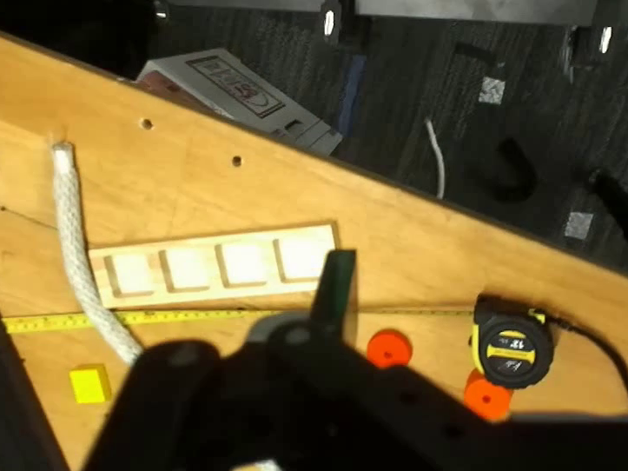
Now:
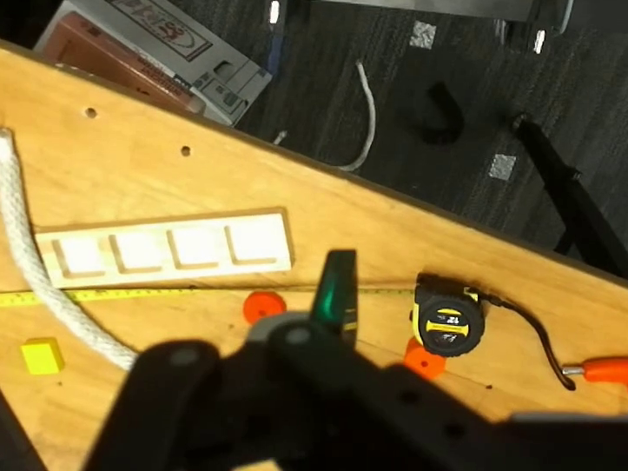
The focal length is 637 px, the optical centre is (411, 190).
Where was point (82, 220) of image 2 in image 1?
[135, 236]
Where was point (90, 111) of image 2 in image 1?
[146, 122]
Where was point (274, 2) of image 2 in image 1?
[329, 12]
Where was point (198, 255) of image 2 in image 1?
[247, 273]
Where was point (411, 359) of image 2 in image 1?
[471, 393]
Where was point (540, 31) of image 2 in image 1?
[606, 28]
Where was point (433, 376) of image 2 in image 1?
[499, 416]
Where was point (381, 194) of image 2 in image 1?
[436, 203]
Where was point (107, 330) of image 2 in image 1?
hidden
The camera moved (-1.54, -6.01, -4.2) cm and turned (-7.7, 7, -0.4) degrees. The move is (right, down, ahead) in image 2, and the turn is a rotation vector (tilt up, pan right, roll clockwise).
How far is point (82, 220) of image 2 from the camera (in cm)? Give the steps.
Match in image 1: (135, 236)
Lens distortion: small
Corrected for the turn = (135, 236) rotated by (7.7, -7, 0.4) degrees = (37, 148)
Parallax in y = 148 - 220 = -72 px
Pixels from centre = 148 - 190 = -42 px
Depth = (focal length * move down - pixels from centre * move ahead) / parallax = (637 * (-6.01) - (-42) * (-4.2)) / (-72) = (-3828.37 - 176.4) / (-72) = -4004.77 / (-72) = 55.6 cm
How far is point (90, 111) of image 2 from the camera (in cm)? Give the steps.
Match in image 1: (146, 122)
Lens distortion: small
Corrected for the turn = (146, 122) rotated by (7.7, -7, 0.4) degrees = (42, 24)
Parallax in y = 24 - 111 = -87 px
Pixels from centre = 24 - 190 = -166 px
Depth = (focal length * move down - pixels from centre * move ahead) / parallax = (637 * (-6.01) - (-166) * (-4.2)) / (-87) = (-3828.37 - 697.2) / (-87) = -4525.57 / (-87) = 52.0 cm
